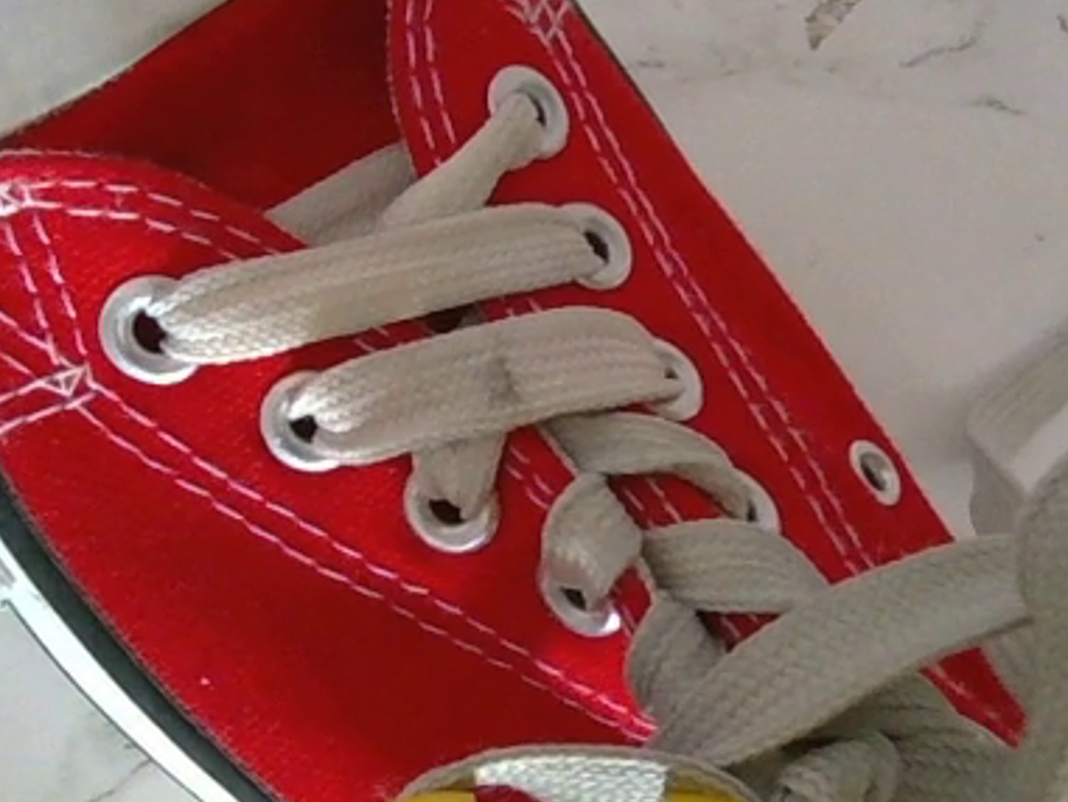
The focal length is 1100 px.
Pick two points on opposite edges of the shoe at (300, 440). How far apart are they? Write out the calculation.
Real size ~ 8.4 cm
Edge pixels: (35, 630), (688, 164)
Apparent size = sqrt((688 - 35)**2 + (630 - 164)**2) = 802 px
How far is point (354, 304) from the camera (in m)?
0.100
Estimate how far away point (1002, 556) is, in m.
0.087
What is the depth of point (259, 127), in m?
0.106
